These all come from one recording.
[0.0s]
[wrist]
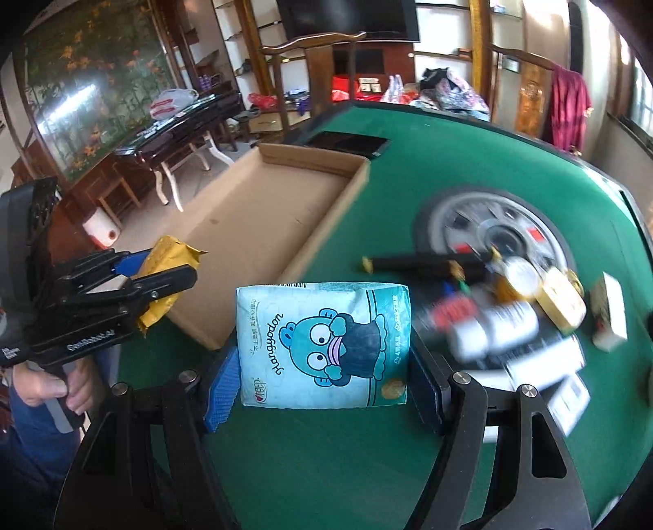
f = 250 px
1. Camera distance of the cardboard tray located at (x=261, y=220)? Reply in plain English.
Approximately 32.9 cm.
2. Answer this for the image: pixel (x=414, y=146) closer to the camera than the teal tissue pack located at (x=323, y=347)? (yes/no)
No
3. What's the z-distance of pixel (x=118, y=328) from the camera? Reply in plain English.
About 11.7 cm.
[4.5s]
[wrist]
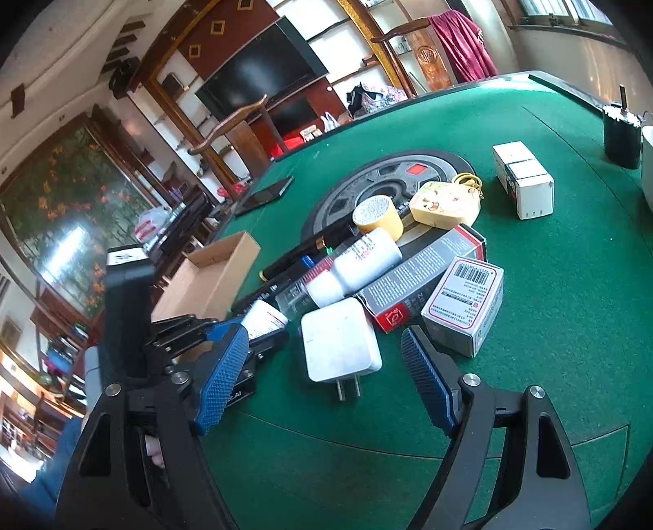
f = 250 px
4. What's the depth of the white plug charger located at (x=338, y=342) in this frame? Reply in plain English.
About 15.1 cm from the camera.
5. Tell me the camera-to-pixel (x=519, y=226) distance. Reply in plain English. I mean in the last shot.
15.6 cm, roughly.
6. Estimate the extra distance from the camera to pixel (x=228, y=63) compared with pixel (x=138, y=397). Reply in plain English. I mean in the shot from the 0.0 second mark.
About 209.4 cm.
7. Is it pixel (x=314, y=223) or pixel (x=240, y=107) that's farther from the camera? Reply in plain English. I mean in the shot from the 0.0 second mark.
The farther one is pixel (x=240, y=107).
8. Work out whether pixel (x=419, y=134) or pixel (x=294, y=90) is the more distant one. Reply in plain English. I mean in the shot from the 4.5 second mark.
The more distant is pixel (x=294, y=90).
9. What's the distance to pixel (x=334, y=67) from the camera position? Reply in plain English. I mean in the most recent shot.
That's 164.8 cm.
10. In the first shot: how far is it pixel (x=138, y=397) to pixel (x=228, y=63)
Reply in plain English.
I'd say 344.3 cm.
